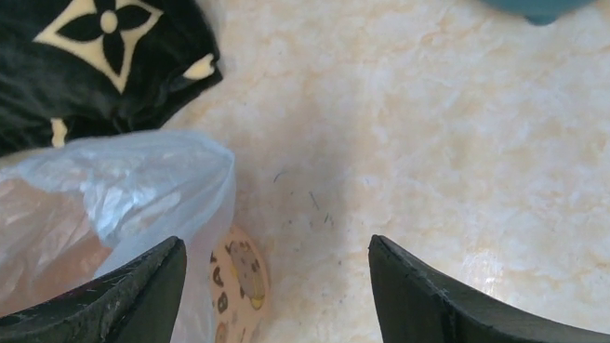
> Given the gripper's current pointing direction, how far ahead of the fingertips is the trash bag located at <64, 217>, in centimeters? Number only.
13.1
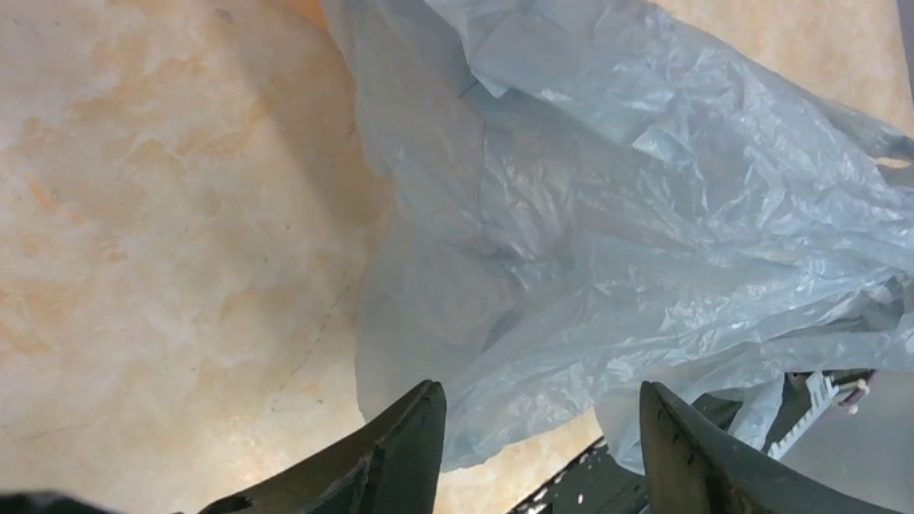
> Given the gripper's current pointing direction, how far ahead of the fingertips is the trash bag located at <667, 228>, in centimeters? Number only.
5.2
